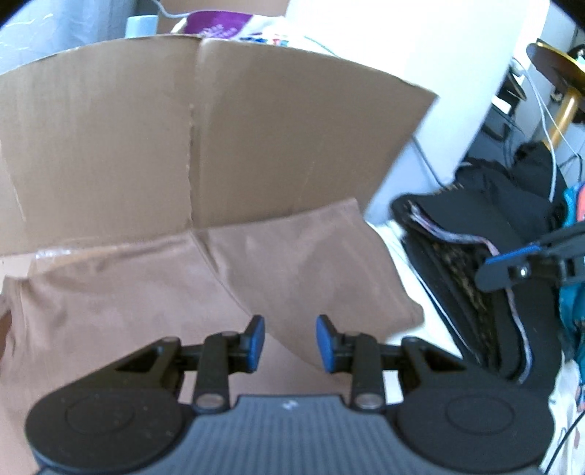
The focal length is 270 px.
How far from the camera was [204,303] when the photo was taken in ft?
0.63

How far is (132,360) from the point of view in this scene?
0.244ft

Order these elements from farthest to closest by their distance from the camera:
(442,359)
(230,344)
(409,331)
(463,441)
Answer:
(409,331) → (230,344) → (442,359) → (463,441)

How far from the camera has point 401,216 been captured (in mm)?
281

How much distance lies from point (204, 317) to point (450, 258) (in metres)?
0.23

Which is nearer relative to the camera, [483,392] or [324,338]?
[483,392]

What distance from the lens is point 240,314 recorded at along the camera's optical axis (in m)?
0.19

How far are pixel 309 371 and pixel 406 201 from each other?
0.668 feet

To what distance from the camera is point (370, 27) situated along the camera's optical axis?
0.803 ft

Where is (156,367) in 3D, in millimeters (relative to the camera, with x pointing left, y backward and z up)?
(42, -71, -36)

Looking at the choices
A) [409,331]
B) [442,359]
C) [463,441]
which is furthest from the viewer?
[409,331]

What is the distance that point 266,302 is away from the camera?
202 millimetres

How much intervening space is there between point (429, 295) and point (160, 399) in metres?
0.26

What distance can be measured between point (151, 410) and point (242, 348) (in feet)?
0.16

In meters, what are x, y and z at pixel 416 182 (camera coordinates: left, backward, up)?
(-0.178, -0.344, 0.101)

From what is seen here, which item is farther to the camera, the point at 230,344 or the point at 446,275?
the point at 446,275

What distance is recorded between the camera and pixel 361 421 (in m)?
0.05

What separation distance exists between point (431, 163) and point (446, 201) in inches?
5.72

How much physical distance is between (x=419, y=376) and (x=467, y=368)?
0.057 ft

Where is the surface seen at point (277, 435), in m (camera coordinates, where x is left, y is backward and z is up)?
(0.003, -0.048, -0.039)

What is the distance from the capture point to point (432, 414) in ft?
0.16

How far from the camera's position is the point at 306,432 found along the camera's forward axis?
0.160 ft
